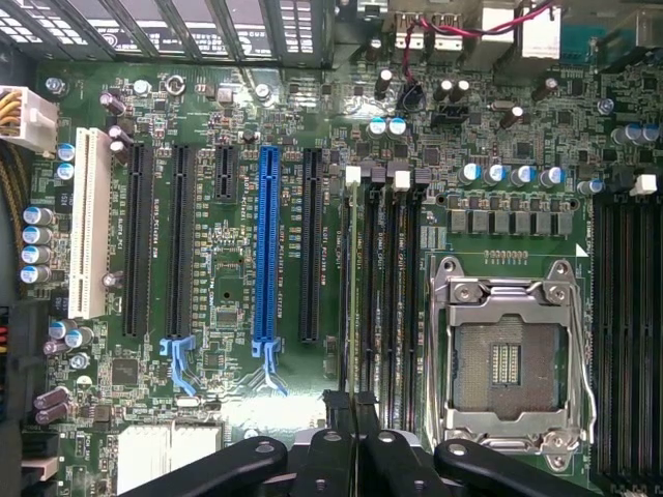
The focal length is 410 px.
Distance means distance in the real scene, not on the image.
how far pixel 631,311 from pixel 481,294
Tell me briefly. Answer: Somewhere around 3.0 inches.
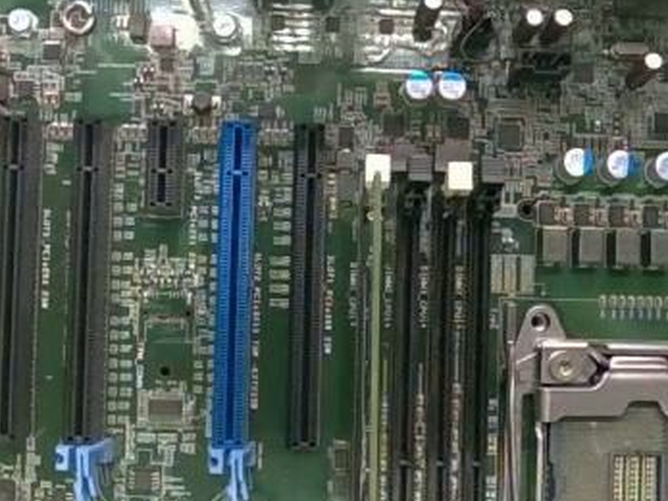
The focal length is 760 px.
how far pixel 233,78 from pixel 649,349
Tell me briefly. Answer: Somewhere around 5.6 inches.
